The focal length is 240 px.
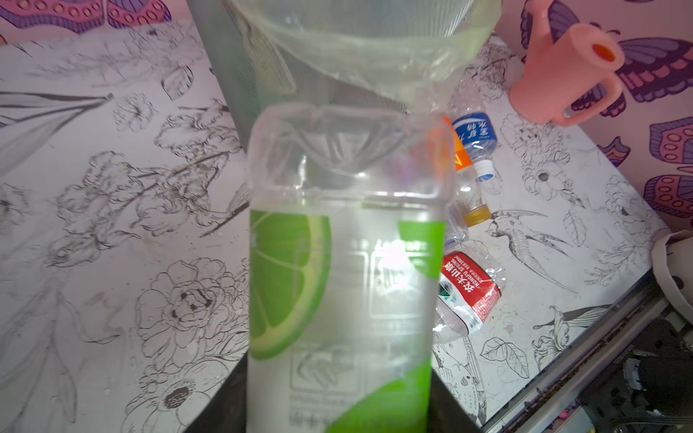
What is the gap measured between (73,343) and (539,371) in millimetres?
539

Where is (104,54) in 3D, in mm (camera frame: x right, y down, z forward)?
(-359, -231, 377)

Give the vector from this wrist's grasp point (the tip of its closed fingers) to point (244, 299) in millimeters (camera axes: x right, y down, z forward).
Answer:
(-107, 46, 193)

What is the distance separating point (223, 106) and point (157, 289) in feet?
0.850

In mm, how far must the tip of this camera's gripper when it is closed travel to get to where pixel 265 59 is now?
166

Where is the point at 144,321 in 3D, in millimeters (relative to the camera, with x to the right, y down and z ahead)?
(-208, 112, 265)

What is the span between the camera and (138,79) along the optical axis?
1.218ft

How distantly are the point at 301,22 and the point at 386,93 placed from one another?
0.067m

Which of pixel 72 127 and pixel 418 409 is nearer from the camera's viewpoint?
pixel 418 409

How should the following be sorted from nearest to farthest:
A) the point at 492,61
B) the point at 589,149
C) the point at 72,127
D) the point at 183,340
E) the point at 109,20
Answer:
the point at 183,340 < the point at 72,127 < the point at 109,20 < the point at 589,149 < the point at 492,61

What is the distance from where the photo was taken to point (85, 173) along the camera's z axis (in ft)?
1.016

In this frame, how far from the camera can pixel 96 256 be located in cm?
27.9

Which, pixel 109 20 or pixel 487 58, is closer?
pixel 109 20

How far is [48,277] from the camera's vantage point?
10.42 inches

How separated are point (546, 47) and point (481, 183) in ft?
0.872

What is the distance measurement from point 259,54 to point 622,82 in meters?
0.554

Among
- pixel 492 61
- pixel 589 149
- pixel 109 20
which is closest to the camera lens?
pixel 109 20

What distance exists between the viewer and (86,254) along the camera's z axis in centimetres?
27.8

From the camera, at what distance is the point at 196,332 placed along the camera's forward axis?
26.8cm

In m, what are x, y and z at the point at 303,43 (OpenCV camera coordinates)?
(-0.018, -0.088, 0.134)

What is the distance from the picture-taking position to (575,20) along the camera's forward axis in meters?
0.482

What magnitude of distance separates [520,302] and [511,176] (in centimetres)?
20.0

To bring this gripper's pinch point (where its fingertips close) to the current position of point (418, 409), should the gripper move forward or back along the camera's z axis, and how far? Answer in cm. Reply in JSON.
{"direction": "back", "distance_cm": 3.4}

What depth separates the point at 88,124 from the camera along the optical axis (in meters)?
0.333

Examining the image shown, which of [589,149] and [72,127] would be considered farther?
[589,149]

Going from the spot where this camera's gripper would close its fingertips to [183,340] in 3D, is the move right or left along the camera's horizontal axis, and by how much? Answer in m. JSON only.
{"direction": "left", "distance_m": 0.165}

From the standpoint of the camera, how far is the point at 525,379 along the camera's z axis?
0.305m
